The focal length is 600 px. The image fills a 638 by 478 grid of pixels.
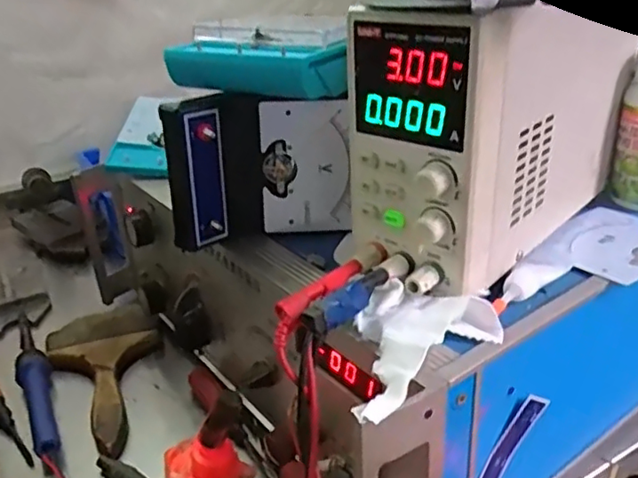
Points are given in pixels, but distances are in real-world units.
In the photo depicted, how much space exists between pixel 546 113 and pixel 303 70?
13.8 cm

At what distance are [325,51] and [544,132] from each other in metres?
0.133

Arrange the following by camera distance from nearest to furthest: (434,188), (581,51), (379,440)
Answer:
(379,440), (434,188), (581,51)

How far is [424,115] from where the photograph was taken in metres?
0.296

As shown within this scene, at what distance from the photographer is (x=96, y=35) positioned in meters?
0.836

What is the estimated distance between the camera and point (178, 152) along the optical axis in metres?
0.375

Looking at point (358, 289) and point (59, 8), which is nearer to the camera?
point (358, 289)

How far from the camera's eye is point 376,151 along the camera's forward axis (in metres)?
0.323

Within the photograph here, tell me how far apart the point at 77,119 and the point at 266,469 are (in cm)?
62.7

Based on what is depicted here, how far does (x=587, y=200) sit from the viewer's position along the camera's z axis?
43.7 centimetres

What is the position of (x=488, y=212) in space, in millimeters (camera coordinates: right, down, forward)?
(87, -13, 309)

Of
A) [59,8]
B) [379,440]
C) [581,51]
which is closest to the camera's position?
[379,440]

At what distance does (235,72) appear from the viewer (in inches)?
14.68

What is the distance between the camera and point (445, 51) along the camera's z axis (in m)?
0.277

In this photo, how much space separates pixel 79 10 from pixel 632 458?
82.6 centimetres

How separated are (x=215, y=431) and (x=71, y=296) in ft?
1.399

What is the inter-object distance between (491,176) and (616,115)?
184 millimetres

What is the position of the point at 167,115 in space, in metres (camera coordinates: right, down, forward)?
(-0.094, -0.076, 0.373)

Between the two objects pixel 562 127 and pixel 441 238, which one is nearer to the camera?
pixel 441 238

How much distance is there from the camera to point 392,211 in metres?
0.328

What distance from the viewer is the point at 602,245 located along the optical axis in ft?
1.268

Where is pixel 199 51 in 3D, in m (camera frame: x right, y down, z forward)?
(-0.075, -0.118, 0.379)
